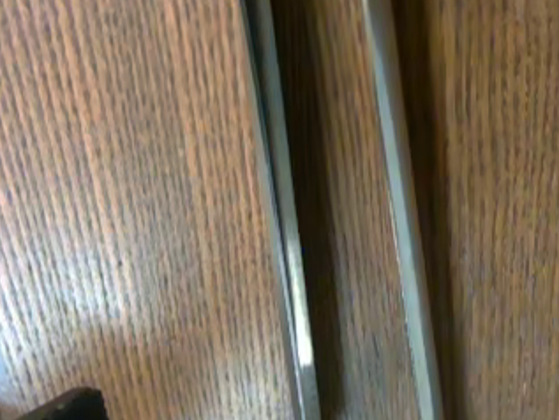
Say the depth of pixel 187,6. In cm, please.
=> about 11.6 cm
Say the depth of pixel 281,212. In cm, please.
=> about 12.8 cm
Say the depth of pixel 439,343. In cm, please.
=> about 13.7 cm
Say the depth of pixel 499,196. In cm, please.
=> about 11.8 cm
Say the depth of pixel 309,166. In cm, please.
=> about 12.4 cm
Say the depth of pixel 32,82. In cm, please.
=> about 12.9 cm
